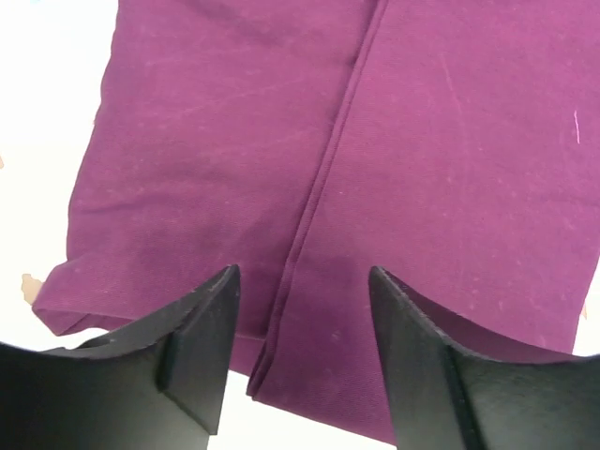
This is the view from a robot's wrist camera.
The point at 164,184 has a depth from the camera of 15.9cm.
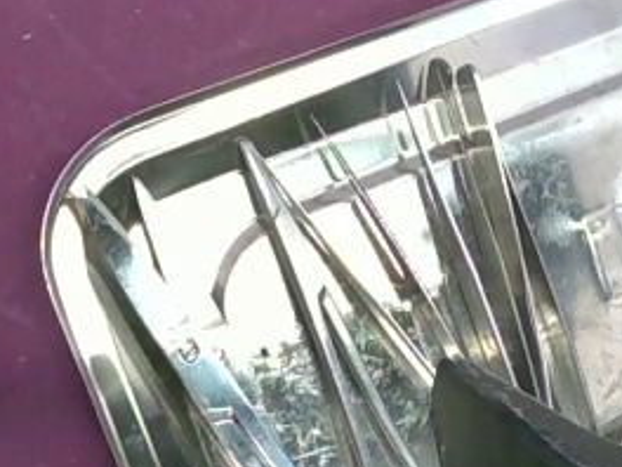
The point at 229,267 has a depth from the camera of 23.5cm.
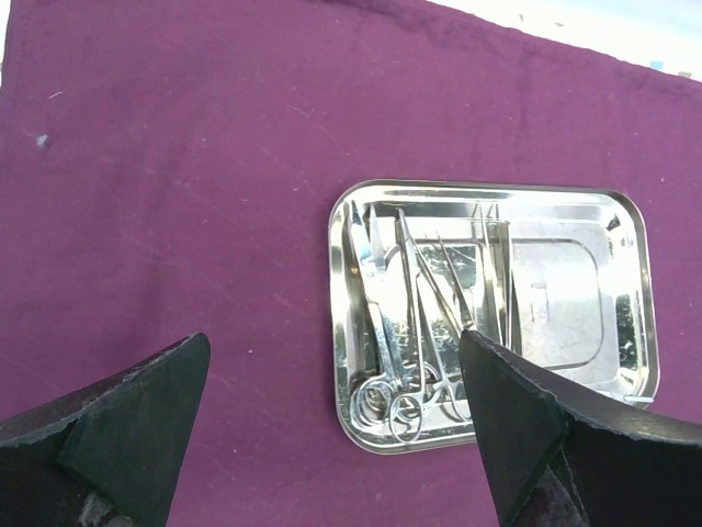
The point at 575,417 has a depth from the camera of 7.5cm.
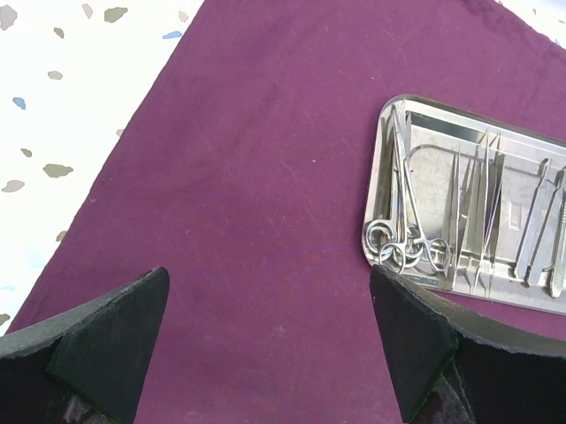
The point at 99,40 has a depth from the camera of 26.6cm.
